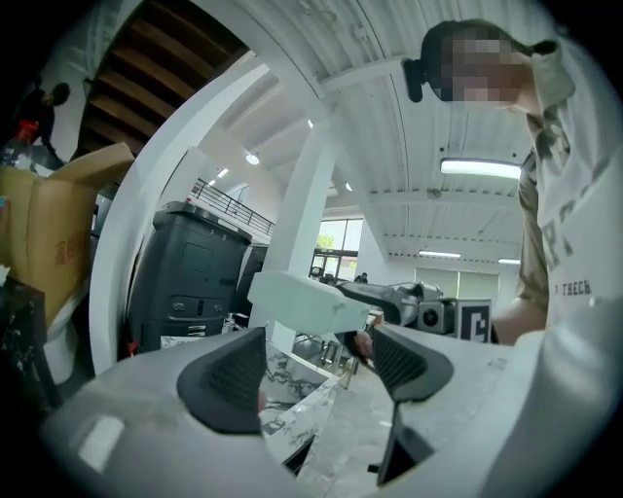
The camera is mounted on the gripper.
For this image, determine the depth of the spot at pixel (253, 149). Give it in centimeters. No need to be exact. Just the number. 436
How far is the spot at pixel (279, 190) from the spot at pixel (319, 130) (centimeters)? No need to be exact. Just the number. 555
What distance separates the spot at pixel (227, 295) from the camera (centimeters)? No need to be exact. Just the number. 77
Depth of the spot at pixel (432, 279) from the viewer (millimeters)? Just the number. 4385
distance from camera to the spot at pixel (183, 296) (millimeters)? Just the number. 534
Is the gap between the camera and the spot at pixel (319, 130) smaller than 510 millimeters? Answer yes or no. No
